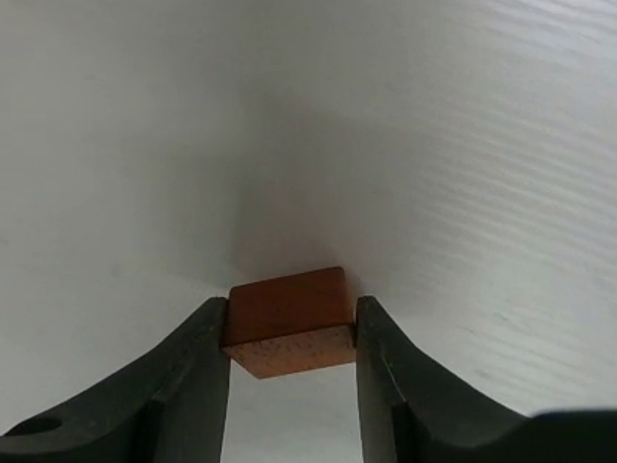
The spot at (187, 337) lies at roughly 0.11 metres from the camera.
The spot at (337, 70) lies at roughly 0.13 metres from the camera.
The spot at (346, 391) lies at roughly 0.16 metres from the camera.
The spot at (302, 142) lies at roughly 0.14 metres from the camera.
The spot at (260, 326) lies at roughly 0.14 metres from the camera.
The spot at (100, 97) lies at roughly 0.14 metres from the camera.
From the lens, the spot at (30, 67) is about 0.14 metres away.
